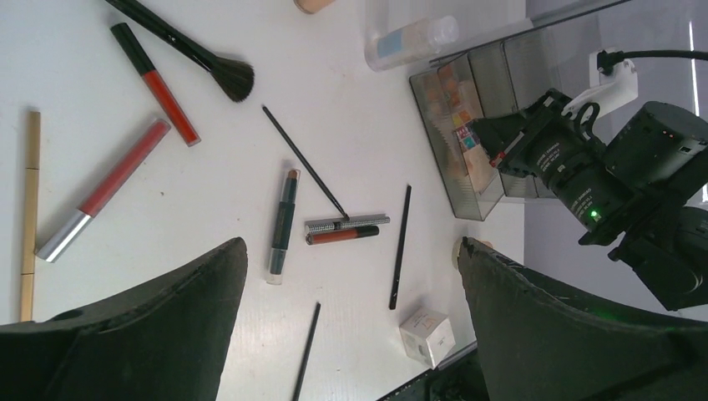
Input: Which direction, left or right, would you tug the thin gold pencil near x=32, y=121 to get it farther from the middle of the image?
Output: left
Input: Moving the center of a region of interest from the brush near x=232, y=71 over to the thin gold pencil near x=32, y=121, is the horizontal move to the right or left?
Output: left
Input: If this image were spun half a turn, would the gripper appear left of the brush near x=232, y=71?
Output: yes
